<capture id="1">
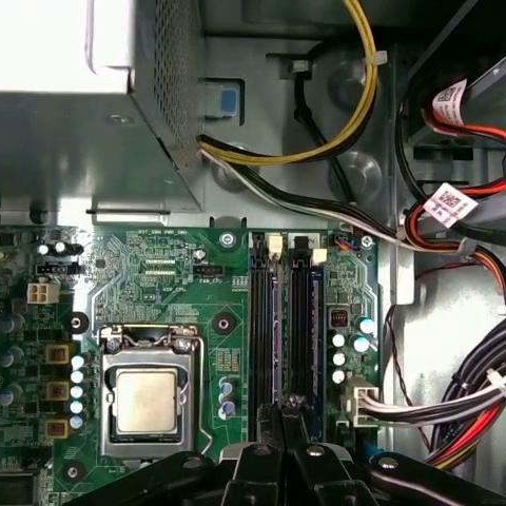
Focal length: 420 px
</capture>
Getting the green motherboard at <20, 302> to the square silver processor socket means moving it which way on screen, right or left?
right
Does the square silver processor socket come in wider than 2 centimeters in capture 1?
Yes.
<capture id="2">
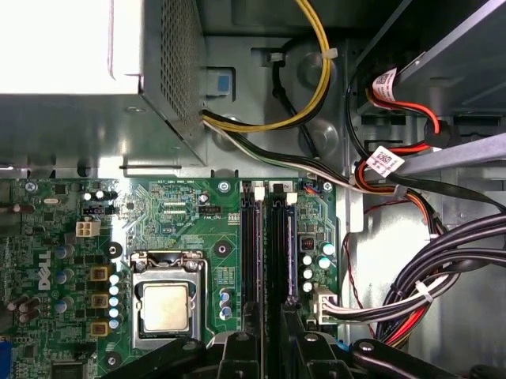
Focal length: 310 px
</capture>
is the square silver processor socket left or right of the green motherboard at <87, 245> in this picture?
right
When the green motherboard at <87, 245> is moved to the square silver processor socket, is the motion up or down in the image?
down
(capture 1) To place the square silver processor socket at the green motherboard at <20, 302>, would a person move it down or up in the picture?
up
